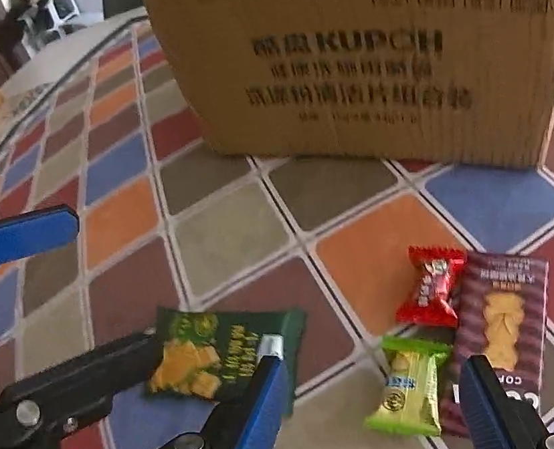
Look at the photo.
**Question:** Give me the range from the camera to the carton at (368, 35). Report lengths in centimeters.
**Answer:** 18.6 cm

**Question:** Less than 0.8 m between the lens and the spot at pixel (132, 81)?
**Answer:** Yes

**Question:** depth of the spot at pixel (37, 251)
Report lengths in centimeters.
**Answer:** 15.6 cm

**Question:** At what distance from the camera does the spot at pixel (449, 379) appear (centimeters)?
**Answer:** 15.1 cm

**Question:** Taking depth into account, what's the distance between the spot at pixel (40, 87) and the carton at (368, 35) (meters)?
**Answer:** 0.751 m

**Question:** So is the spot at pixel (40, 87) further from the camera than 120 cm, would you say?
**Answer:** No

